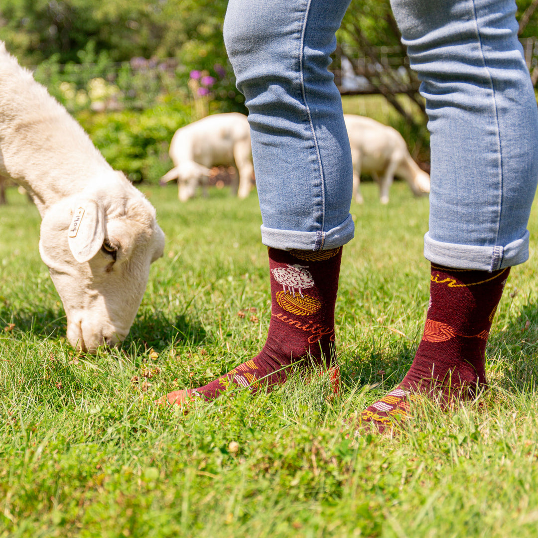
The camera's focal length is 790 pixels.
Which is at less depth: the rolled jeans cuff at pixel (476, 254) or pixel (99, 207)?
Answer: The rolled jeans cuff at pixel (476, 254)
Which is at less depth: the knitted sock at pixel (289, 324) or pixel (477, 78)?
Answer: Pixel (477, 78)
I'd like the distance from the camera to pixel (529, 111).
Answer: 101.0 cm
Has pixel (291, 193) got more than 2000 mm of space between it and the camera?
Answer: Nope
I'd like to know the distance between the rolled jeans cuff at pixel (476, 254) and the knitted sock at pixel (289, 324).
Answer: 29.6 cm
